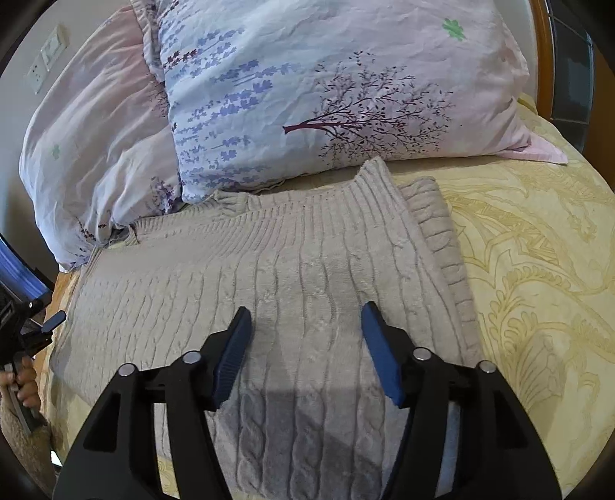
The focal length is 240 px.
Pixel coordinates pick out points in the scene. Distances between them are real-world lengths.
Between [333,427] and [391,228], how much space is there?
0.383ft

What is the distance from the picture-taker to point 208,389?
6.3cm

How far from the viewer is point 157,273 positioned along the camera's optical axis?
0.636 feet

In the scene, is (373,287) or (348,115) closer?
(373,287)

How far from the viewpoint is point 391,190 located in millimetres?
158

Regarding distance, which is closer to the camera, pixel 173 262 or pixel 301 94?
pixel 301 94

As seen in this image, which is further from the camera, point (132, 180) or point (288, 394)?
point (132, 180)

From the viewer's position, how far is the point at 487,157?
0.18 m

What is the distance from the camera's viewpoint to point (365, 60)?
0.448 ft

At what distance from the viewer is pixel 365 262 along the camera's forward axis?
13.5 centimetres

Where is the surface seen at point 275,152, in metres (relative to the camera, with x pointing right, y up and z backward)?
(-0.029, 0.089, -0.202)

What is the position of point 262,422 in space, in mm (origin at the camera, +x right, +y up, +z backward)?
(-22, -83, -93)

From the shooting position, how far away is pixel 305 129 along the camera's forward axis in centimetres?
18.3

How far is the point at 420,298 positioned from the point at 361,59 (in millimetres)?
174

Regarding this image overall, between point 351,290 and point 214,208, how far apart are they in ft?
0.63

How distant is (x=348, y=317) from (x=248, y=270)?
7.7 centimetres

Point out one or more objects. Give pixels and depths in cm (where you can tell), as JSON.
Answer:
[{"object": "yellow bedspread", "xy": [538, 269]}, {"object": "ribbed strip", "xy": [442, 239], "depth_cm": 12.7}, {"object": "beige cable-knit sweater", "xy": [269, 250]}]

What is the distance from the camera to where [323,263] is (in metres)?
0.14
